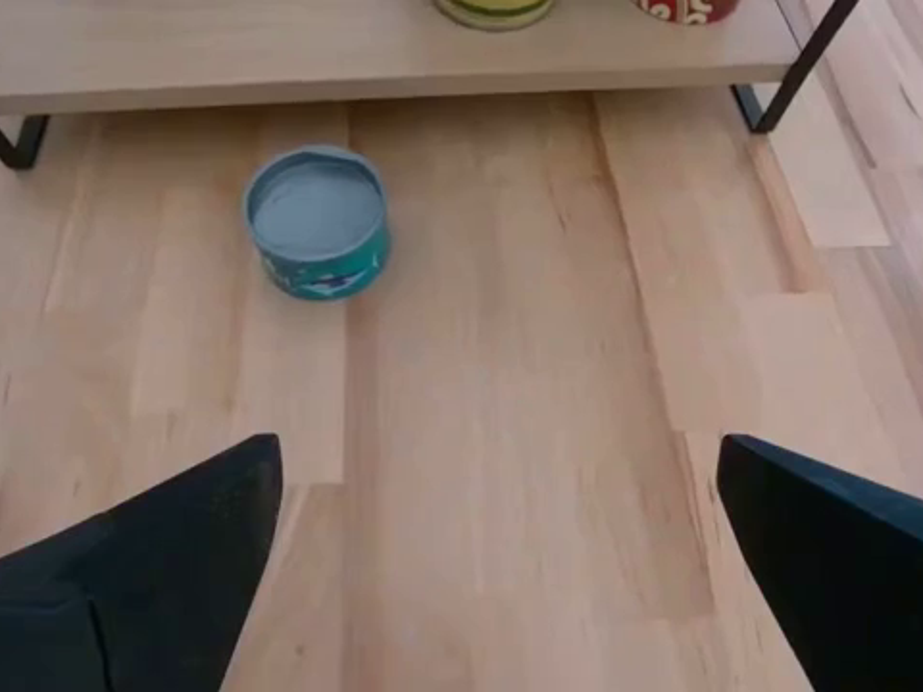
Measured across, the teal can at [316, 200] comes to 6 centimeters.
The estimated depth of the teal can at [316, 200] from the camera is 28 centimeters.
